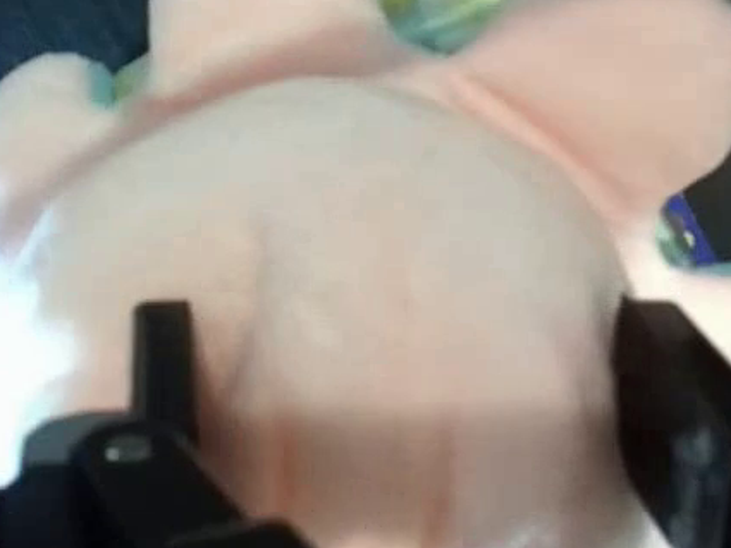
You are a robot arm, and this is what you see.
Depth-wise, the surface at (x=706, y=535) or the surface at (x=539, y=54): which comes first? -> The surface at (x=706, y=535).
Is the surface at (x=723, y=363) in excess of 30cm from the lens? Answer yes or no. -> No.
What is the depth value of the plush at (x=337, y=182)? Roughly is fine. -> About 17cm.
